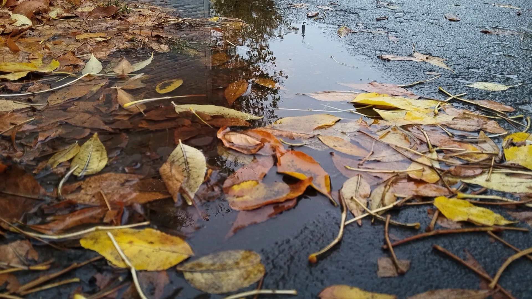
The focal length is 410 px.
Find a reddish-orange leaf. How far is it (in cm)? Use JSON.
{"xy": [263, 193], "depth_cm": 34.3}
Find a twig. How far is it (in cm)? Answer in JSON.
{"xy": [445, 233], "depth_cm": 31.7}
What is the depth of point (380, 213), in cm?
33.4
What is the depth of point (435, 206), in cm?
34.3
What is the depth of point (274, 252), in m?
0.299
